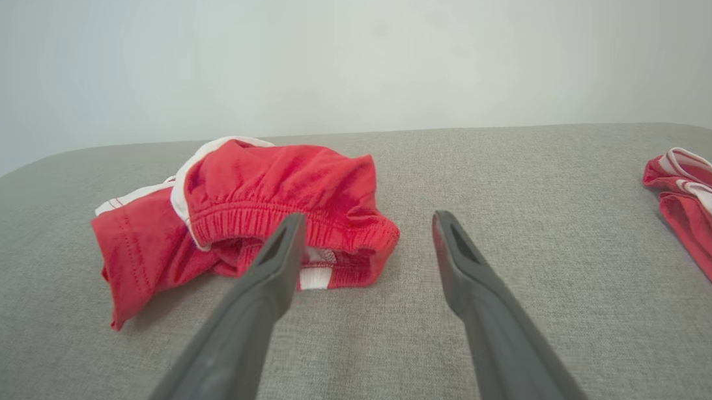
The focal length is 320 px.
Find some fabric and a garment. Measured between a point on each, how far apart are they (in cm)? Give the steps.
Fabric: pixel (668, 361), depth: about 15.3 cm
Garment: pixel (189, 225), depth: about 17.5 cm
Difference across the image: about 25.7 cm
Depth difference = 17.5 - 15.3 = 2.2 cm
Total distance = sqrt(difference across the image^2 + depth difference^2) = sqrt(25.7^2 + 2.2^2) = 25.8 cm
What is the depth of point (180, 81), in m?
0.572
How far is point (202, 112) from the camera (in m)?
0.600
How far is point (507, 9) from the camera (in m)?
0.462
